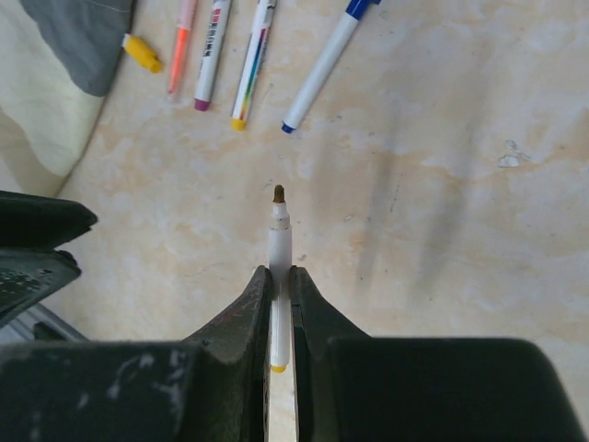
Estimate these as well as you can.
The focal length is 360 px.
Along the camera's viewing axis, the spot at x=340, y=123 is 0.205 metres out.
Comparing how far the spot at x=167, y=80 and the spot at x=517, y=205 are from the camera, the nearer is the spot at x=517, y=205.
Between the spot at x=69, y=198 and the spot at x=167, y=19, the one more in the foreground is the spot at x=167, y=19.
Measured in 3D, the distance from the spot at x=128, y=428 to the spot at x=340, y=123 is 0.195 metres.
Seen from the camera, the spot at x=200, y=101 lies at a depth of 0.251 metres.
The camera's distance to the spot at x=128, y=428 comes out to 0.029 metres.
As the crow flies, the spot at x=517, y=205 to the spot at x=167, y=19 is 0.267 metres.
